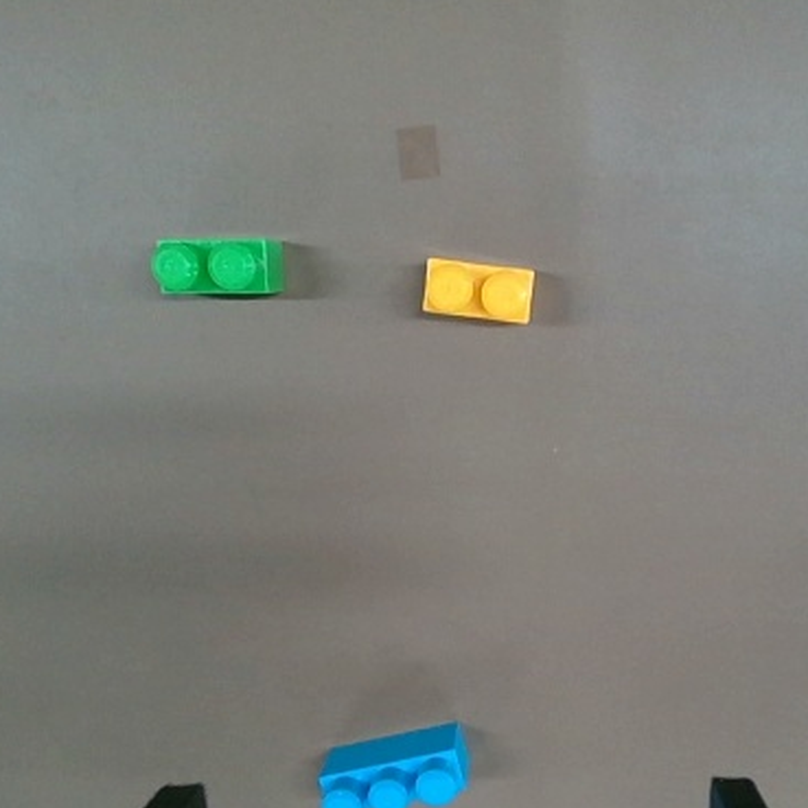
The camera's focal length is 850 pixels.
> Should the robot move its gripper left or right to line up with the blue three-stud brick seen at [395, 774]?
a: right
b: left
b
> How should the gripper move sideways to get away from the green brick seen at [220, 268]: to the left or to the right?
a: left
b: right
b
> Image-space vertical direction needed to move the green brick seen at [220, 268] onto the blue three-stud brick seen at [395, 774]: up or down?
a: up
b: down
b
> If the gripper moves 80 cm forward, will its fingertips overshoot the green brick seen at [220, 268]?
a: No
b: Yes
b
